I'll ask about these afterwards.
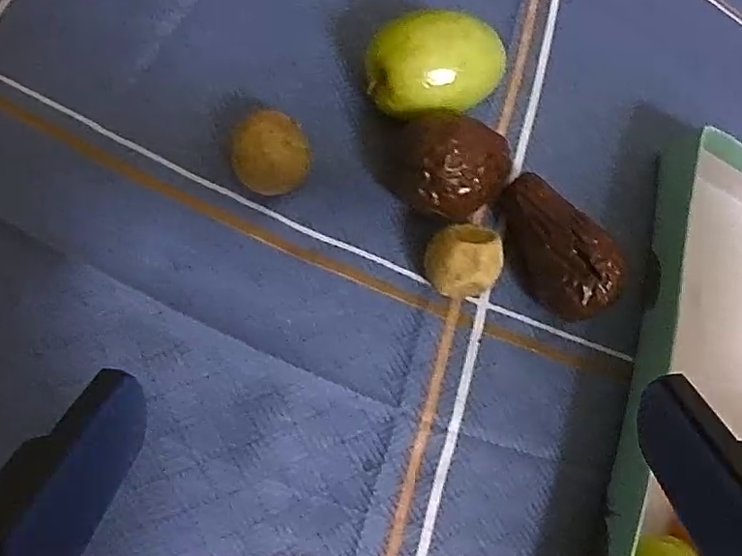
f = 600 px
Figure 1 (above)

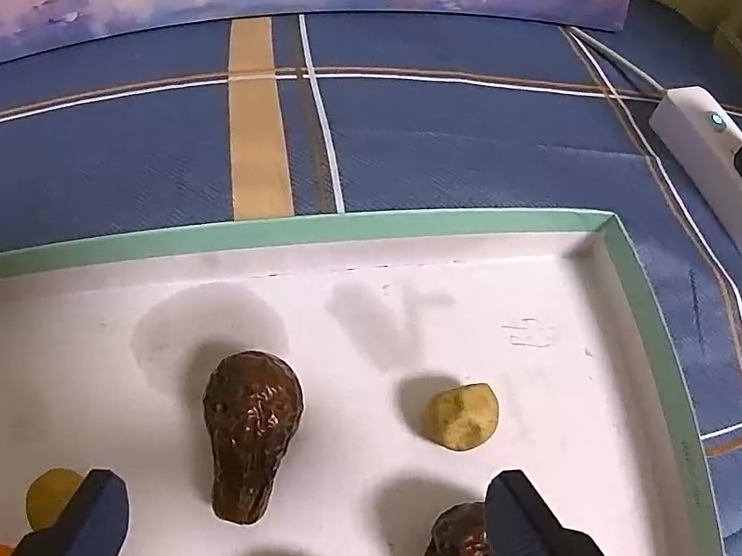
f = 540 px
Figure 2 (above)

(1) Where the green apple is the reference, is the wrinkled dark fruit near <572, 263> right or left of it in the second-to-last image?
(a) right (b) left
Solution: a
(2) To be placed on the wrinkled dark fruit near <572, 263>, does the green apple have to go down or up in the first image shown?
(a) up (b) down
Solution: b
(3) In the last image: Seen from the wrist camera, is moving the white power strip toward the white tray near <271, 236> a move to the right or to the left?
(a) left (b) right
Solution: a
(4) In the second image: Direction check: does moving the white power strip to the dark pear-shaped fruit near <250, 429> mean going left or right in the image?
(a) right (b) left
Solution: b
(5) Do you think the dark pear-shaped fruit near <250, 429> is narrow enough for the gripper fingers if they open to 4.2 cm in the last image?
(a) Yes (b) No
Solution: a
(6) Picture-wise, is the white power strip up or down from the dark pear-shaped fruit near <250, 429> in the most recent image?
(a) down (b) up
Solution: b
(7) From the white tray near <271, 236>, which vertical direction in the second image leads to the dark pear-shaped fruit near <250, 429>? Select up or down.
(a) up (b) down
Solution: b
